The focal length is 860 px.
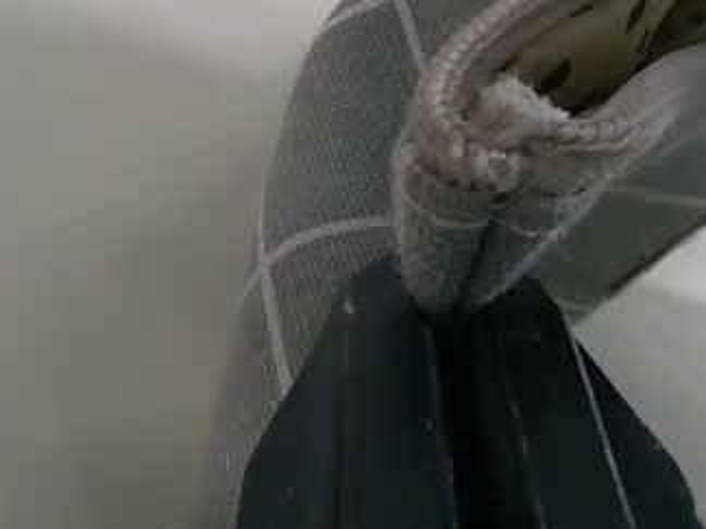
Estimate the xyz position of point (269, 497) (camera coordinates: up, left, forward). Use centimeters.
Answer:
(-1.7, 0.6, 6.3)

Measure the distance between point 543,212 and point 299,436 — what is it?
1.01 inches

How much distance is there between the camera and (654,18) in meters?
0.100

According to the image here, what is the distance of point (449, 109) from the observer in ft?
0.214

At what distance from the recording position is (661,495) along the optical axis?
62mm

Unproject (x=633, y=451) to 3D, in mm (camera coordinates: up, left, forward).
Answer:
(-14, -21, 64)

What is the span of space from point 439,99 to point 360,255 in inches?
1.94

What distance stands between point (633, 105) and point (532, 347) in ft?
0.071

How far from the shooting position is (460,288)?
0.073 meters

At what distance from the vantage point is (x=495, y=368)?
69 mm

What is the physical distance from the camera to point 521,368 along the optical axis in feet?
0.224

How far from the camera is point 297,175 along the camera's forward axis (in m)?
0.128

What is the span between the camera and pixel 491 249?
0.069 metres

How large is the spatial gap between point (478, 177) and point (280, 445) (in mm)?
25

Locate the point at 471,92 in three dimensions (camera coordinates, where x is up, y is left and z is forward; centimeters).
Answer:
(1.4, -0.9, 6.8)

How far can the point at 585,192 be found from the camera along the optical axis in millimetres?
68
